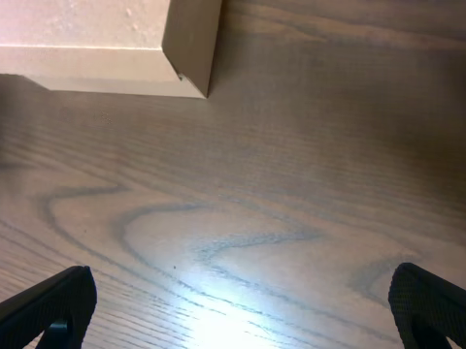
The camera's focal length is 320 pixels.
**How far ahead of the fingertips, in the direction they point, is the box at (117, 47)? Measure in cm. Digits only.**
16.7

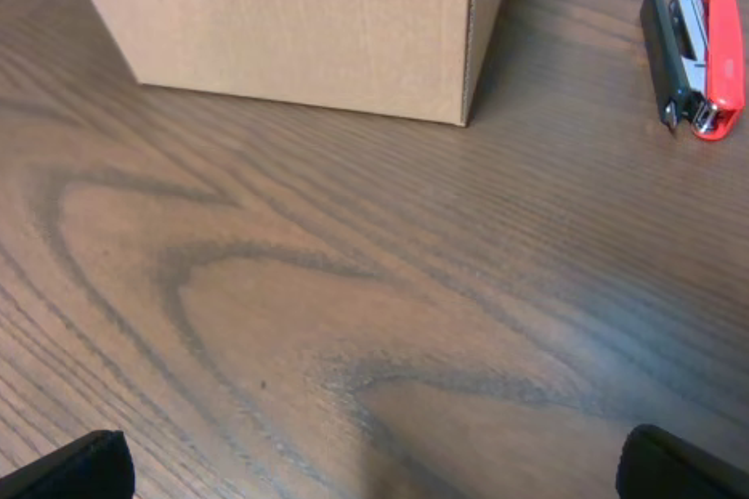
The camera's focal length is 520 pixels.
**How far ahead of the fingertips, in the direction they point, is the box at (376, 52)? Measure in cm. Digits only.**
18.1

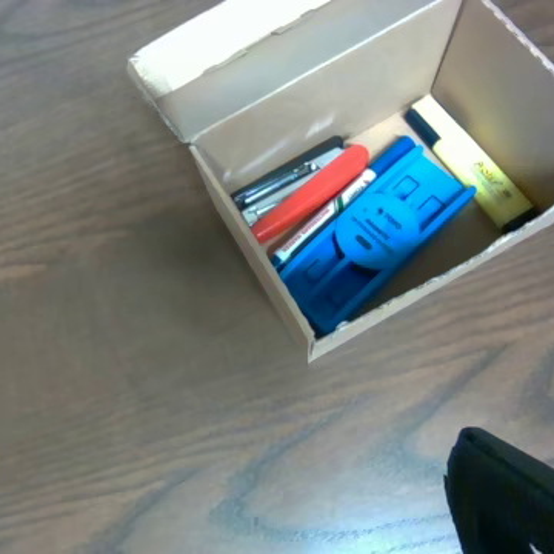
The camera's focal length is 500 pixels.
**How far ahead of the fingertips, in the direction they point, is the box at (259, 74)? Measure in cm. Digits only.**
37.7

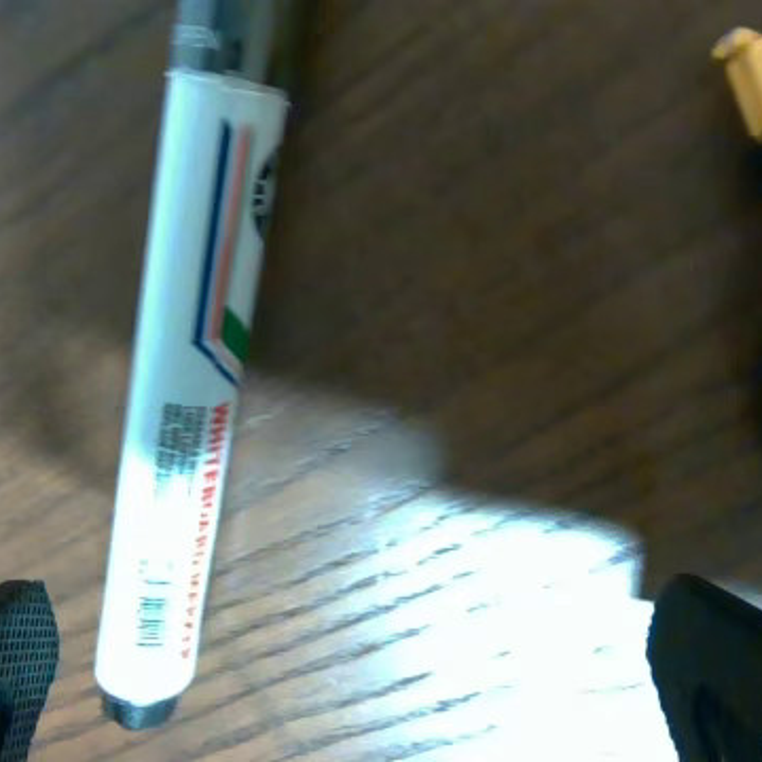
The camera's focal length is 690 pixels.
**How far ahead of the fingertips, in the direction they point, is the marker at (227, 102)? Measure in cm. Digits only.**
1.7

